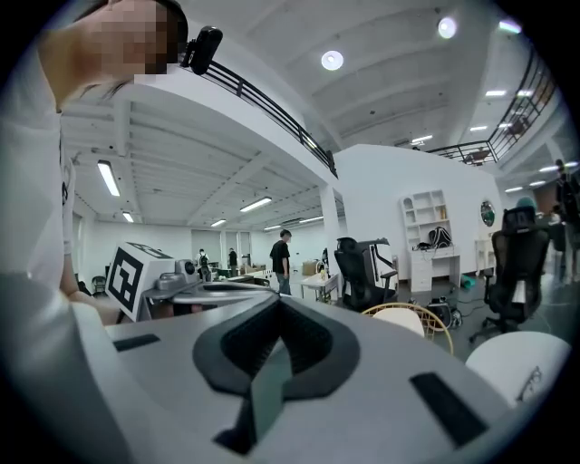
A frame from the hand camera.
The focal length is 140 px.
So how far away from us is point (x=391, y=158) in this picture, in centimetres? Maybe 245.3 centimetres.
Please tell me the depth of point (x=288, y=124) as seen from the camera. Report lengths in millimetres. It's roughly 2253 millimetres from the lens.
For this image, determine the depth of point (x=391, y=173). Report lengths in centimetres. About 245.4 centimetres.
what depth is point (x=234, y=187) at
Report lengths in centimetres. Depth: 238.1 centimetres.
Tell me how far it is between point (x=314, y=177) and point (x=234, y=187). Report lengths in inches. I'd say 58.4 inches.
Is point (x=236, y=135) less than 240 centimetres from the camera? Yes.
